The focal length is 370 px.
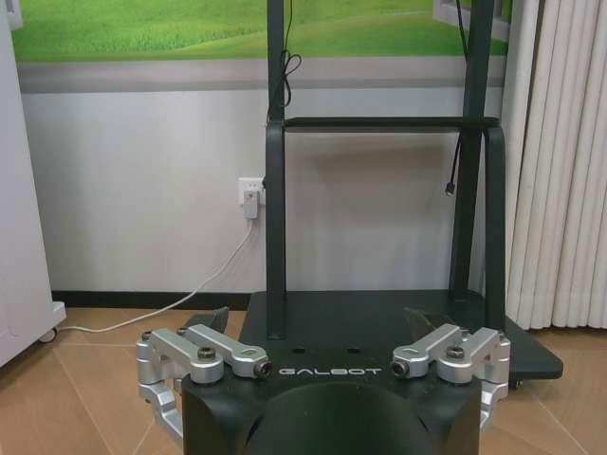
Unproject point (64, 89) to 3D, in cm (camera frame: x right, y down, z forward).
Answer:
(-70.2, -42.4, 109.4)

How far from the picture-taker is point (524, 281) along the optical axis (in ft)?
3.36

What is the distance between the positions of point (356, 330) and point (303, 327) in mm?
133

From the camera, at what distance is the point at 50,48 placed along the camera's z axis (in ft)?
3.51

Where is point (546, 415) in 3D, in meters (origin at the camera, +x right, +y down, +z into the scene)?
(0.508, 0.378, 0.752)

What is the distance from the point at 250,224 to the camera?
1.17 meters

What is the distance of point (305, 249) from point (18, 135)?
0.81 metres

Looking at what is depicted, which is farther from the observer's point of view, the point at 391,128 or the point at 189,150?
the point at 189,150

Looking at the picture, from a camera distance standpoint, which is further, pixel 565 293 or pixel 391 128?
pixel 565 293

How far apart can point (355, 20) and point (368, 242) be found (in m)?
0.65

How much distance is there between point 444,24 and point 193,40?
2.330 feet

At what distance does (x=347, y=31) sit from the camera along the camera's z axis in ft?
3.41

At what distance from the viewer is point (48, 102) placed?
1104 millimetres

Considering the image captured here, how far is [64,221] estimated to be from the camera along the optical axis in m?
1.19

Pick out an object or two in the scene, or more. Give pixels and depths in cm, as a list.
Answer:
- wall socket (245, 183): 113.7 cm
- stand (380, 228): 116.4 cm

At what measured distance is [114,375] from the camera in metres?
0.88

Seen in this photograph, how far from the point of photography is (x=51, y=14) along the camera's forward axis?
3.439ft

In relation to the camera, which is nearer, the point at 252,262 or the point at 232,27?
the point at 232,27
